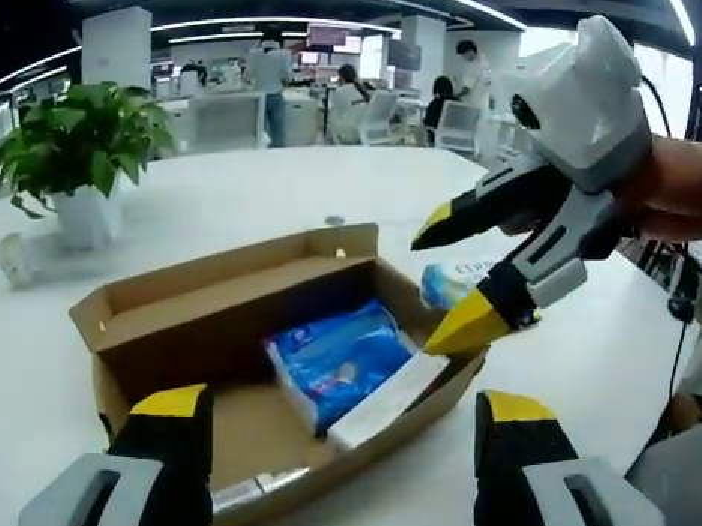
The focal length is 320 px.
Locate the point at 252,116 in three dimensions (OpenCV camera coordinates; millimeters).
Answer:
(-569, -864, 1666)

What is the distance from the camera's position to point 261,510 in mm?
157

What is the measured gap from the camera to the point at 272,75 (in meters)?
2.396

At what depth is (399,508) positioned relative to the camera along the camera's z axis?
0.199 metres

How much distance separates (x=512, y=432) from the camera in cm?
7.5

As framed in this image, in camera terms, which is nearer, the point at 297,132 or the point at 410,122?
the point at 297,132

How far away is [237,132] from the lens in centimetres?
171.4

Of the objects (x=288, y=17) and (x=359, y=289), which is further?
(x=288, y=17)

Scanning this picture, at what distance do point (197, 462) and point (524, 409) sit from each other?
10.2cm

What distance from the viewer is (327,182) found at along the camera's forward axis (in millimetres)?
777

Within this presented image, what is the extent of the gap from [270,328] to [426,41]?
6.678 metres

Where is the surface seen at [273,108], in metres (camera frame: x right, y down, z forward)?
(-0.699, -1.424, 2.629)

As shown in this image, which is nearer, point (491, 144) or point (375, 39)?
point (491, 144)

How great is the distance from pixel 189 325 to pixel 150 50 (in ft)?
19.664

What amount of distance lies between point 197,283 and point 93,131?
31.2cm

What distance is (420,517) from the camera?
7.54 inches

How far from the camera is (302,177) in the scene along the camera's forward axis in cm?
79.5
